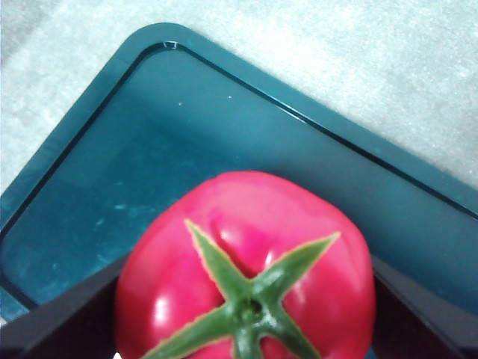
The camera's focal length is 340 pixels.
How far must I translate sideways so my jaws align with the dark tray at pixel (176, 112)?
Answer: Left: 3.4 centimetres
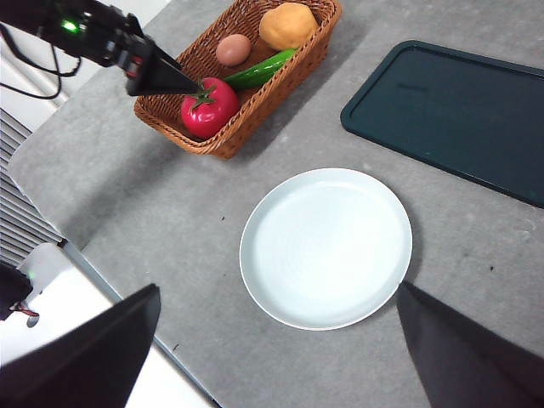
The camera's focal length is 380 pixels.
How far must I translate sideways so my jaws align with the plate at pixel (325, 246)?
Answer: Right: 5.1 centimetres
